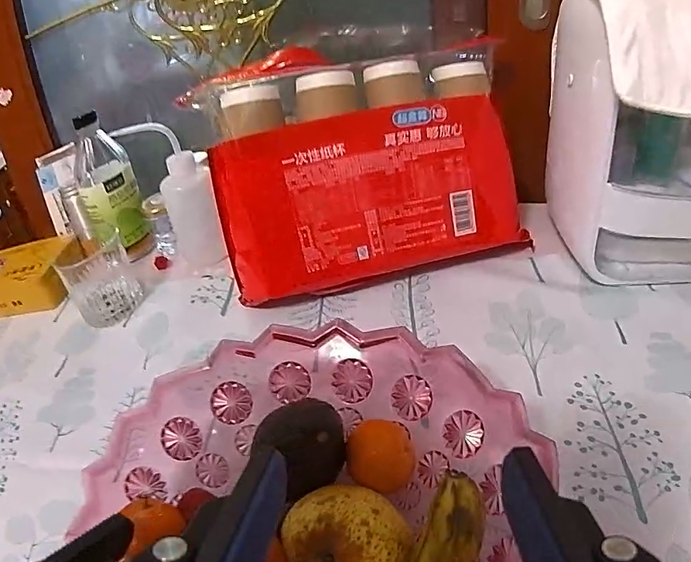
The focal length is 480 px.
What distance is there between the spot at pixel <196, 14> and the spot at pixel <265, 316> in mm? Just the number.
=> 373
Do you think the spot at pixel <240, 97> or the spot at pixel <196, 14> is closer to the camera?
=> spot at pixel <240, 97>
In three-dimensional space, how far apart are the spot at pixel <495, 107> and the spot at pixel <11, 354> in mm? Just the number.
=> 591
